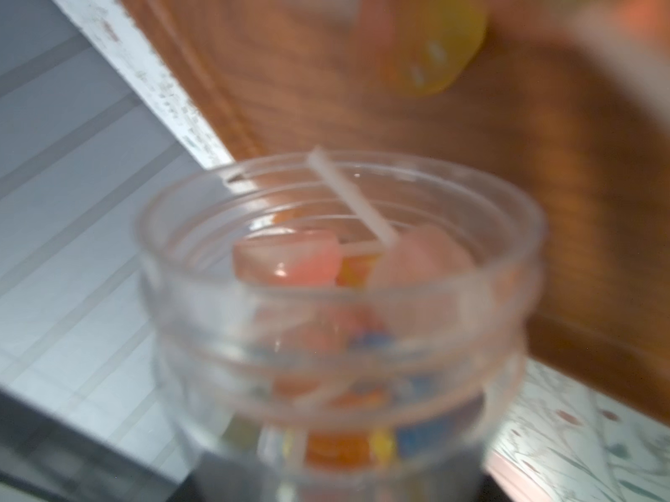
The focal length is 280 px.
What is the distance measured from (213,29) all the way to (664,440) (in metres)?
0.225

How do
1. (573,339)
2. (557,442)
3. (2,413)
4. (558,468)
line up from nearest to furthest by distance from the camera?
1. (573,339)
2. (557,442)
3. (558,468)
4. (2,413)

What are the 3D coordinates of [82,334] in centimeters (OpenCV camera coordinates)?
(-25.6, 7.9, 28.5)

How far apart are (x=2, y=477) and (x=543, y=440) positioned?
0.468 m

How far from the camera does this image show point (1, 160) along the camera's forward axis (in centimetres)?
24.8

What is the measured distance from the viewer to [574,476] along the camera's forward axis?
0.663 ft

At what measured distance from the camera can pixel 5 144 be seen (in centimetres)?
24.8

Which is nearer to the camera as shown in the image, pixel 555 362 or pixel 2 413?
pixel 555 362

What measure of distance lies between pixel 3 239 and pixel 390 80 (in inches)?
14.24

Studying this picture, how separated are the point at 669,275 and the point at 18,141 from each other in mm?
414

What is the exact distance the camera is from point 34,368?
0.270 m

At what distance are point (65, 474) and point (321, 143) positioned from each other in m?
0.411

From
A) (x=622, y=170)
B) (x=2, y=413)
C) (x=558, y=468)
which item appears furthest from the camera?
(x=2, y=413)

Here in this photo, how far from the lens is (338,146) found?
4.19 inches

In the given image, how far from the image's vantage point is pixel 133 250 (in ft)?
0.987

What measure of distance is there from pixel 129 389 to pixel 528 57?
1.336ft

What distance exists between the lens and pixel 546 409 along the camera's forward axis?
15.5 cm

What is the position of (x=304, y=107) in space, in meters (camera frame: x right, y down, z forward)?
(-0.011, -0.049, 0.103)

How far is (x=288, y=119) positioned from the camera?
0.381 ft

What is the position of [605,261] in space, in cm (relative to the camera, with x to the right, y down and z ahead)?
(6.3, 0.2, 6.6)

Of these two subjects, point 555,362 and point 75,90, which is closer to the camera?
point 555,362

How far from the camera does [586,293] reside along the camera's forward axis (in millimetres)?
76

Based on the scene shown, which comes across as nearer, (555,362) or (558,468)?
(555,362)
